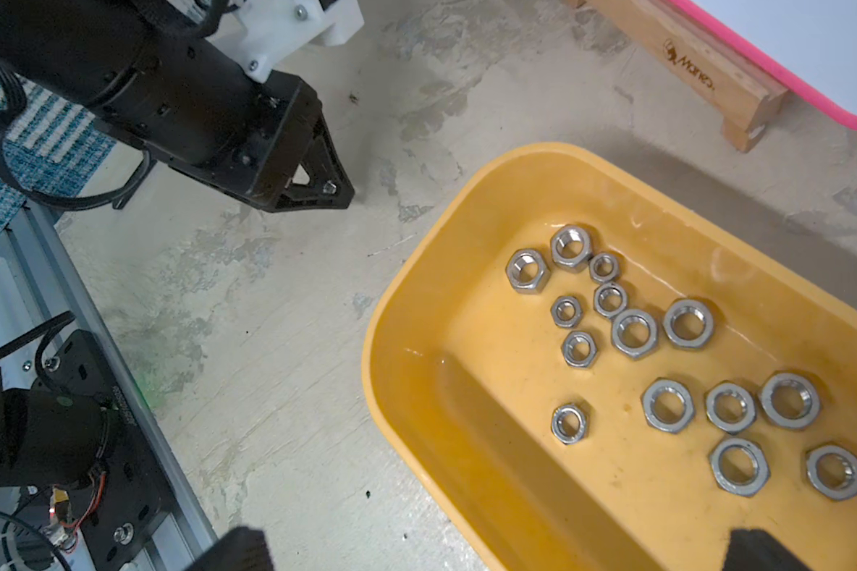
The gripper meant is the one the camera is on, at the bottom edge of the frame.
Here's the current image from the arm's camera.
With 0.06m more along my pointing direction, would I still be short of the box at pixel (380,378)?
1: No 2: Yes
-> 2
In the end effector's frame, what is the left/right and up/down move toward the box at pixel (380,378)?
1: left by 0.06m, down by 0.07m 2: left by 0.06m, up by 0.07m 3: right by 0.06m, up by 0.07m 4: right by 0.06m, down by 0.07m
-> 1
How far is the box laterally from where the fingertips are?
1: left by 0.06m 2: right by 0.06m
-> 1
